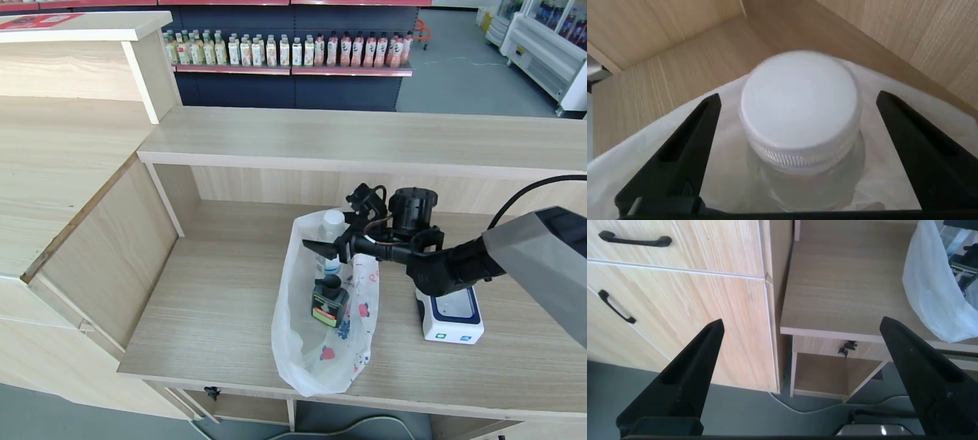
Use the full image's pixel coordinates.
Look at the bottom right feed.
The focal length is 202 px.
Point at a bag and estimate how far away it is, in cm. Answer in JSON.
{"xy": [935, 282], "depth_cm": 38.5}
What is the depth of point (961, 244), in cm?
48.8
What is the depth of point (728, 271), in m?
0.378
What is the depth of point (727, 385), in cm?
105.8
